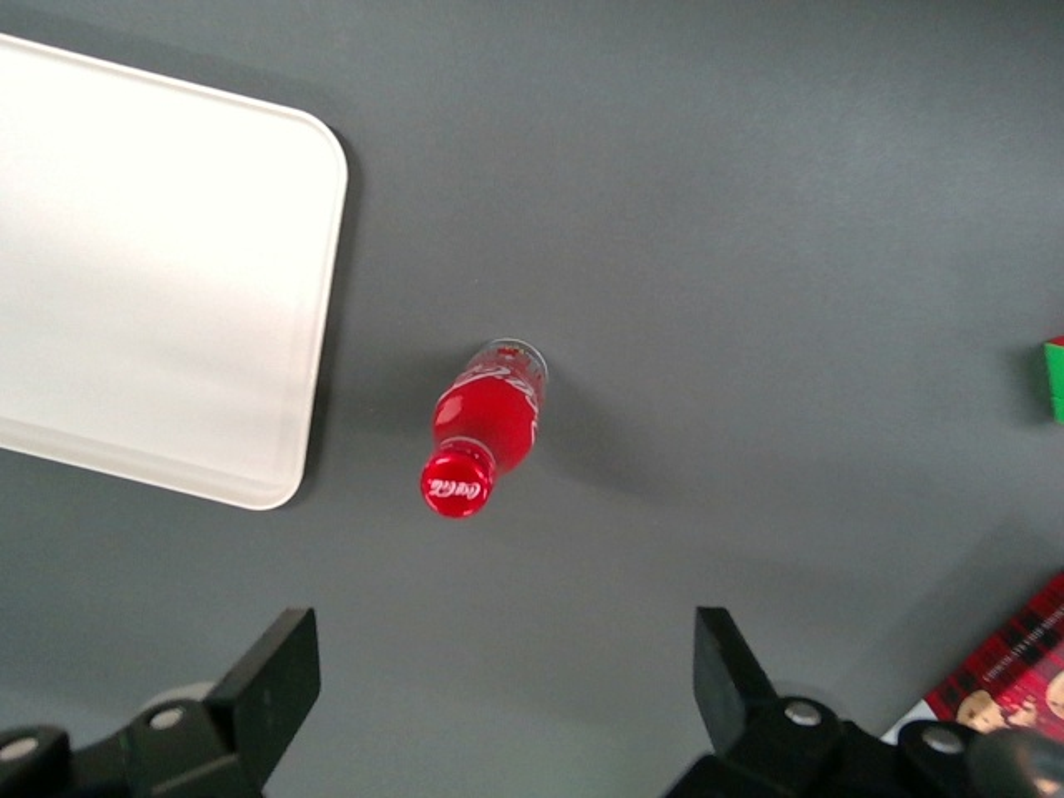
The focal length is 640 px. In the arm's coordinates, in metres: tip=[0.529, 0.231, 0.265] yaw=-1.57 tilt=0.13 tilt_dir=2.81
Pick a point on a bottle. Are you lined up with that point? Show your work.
Bottle: pixel (486, 424)
Where the gripper would land: (536, 418)
Offset right in the picture ≈ -0.020 m
Offset up in the picture ≈ 0.008 m
Picture right, in the arm's axes = (cos(yaw), sin(yaw)) = (cos(-1.57), sin(-1.57)) = (0.001, -1.000)
Picture up, in the arm's axes = (-sin(yaw), cos(yaw)) = (1.000, 0.001)
Move = offset right × picture right + offset up × picture up = -0.020 × (0.001, -1.000) + 0.008 × (1.000, 0.001) = (0.008, 0.020) m
Target = tip + move = (0.529, 0.231) + (0.008, 0.020) = (0.537, 0.251) m
Distance to move = √(0.008² + 0.020²) = 0.022 m
Lined up (within 0.02 m)? 0.022 ≥ 0.02, so no
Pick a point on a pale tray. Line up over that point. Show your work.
Pale tray: pixel (152, 268)
Where the gripper would land: (536, 418)
Offset right in the picture ≈ -0.256 m
Offset up in the picture ≈ 0.075 m
Picture right, in the arm's axes = (cos(yaw), sin(yaw)) = (cos(-1.57), sin(-1.57)) = (0.001, -1.000)
Picture up, in the arm's axes = (-sin(yaw), cos(yaw)) = (1.000, 0.001)
Move = offset right × picture right + offset up × picture up = -0.256 × (0.001, -1.000) + 0.075 × (1.000, 0.001) = (0.075, 0.256) m
Target = tip + move = (0.529, 0.231) + (0.075, 0.256) = (0.604, 0.487) m
Distance to move = √(0.075² + 0.256²) = 0.267 m
Lined up already (within 0.02 m)? 0.267 ≥ 0.02, so no
